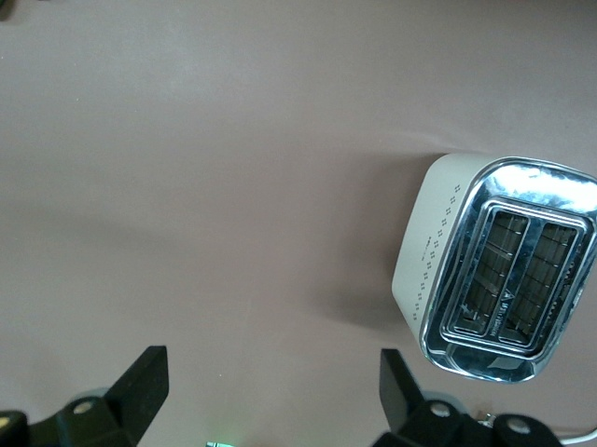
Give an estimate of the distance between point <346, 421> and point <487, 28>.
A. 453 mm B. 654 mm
B
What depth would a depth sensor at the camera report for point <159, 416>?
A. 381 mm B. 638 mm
B
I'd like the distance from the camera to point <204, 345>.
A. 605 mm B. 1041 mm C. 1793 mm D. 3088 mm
A
